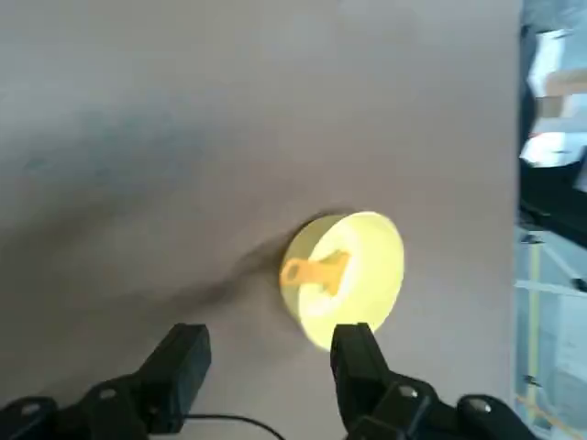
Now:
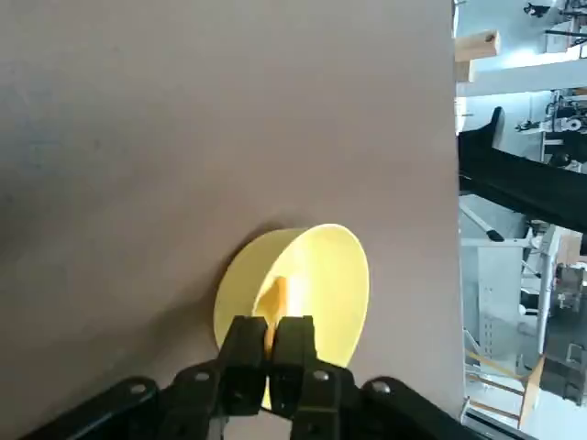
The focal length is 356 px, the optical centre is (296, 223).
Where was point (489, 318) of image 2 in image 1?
[568, 378]
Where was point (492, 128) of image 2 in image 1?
[578, 166]
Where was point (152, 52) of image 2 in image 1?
[267, 83]
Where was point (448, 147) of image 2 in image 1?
[505, 173]
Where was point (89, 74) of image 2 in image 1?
[230, 95]
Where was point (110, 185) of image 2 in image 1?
[231, 162]
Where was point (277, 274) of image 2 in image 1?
[333, 247]
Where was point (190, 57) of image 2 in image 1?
[289, 86]
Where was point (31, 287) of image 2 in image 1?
[181, 215]
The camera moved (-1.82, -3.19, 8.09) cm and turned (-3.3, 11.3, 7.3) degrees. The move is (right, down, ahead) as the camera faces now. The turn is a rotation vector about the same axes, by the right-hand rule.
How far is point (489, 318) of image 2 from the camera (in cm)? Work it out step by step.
Same point in image 1: (568, 378)
Lens distortion: small
With the camera's turn undone = (568, 378) rotated by (3.3, -11.3, -7.3) degrees = (480, 311)
Shift in x = 480 - 489 = -9 px, too small to triangulate
Estimated depth ≈ 238.9 cm
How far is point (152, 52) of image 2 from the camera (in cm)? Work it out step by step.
Same point in image 1: (267, 83)
Lens distortion: small
With the camera's turn undone = (267, 83) rotated by (3.3, -11.3, -7.3) degrees = (172, 62)
Shift in x = 172 - 152 = 20 px
Pixels from centre = 172 - 296 = -124 px
Depth = (focal length · move right - pixels from centre · move ahead) / shift = (356 · (-1.82) - (-124) · 8.09) / 20 = (-647.92 - (-1003.16)) / 20 = 355.24 / 20 = 17.8 cm
